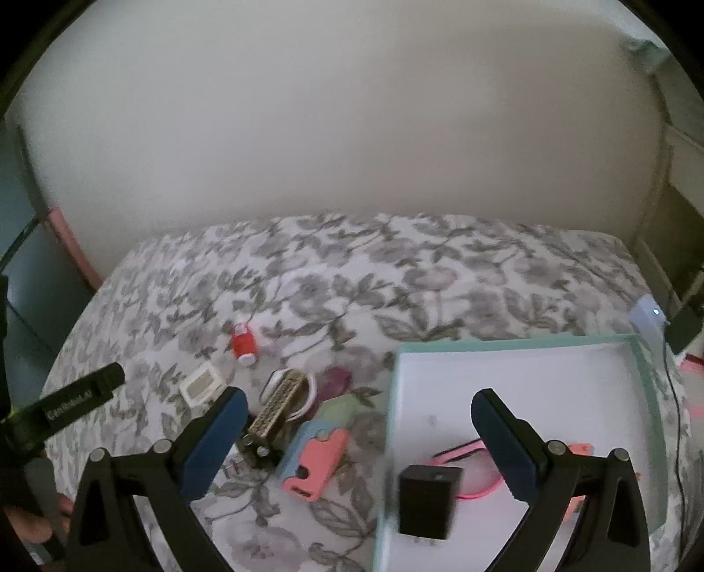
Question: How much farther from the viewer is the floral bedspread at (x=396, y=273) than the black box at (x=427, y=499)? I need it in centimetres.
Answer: about 20.5 centimetres

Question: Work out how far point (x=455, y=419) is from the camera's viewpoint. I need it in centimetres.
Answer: about 21.6 centimetres

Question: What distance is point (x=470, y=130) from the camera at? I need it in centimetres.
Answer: about 33.8 centimetres

